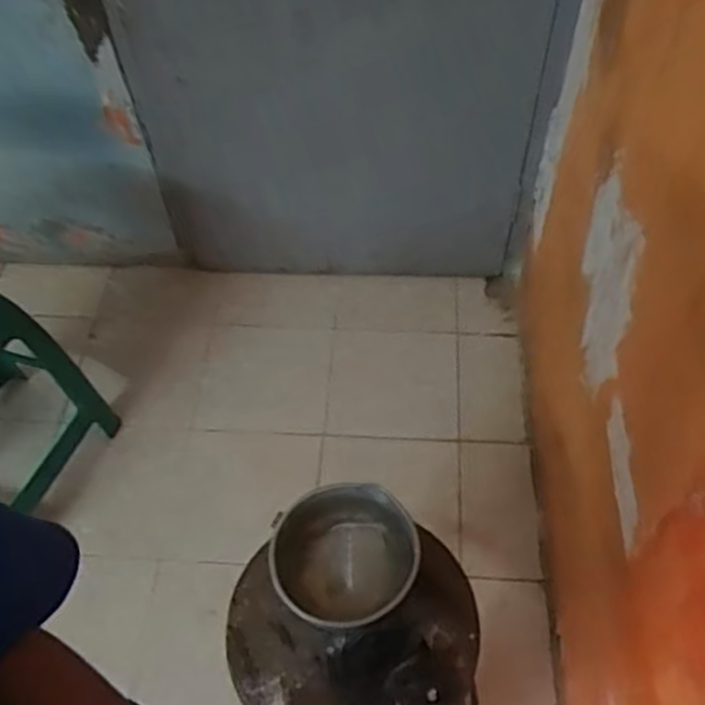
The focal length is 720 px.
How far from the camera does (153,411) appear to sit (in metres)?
1.67

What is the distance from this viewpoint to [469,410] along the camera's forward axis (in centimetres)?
168.5

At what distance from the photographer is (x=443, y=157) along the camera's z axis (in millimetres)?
1590

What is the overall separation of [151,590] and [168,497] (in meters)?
0.20

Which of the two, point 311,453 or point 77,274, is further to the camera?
point 77,274

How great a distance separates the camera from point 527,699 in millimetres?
1228

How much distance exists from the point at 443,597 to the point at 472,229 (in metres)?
1.06

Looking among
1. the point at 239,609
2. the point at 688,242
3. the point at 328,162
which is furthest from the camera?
the point at 328,162

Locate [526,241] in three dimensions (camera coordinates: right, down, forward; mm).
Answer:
(417, -265, 1730)

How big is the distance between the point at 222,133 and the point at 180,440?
0.68m

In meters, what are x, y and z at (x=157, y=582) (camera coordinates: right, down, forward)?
(-0.383, 0.452, 1.418)

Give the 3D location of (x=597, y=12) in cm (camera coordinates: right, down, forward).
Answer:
(42.3, -58.8, 124.8)

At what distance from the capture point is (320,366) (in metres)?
1.79

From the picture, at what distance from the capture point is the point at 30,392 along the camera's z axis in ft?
5.52

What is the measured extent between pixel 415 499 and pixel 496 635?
31.6cm

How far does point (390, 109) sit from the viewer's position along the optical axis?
1.44 metres

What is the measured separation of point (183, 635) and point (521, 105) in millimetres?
1244

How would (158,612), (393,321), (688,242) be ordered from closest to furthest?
(688,242) < (158,612) < (393,321)

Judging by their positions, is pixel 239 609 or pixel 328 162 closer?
pixel 239 609

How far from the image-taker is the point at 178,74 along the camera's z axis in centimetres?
142.5

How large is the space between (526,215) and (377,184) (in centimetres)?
35.2

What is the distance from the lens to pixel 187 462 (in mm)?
1592

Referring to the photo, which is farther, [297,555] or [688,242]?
[297,555]
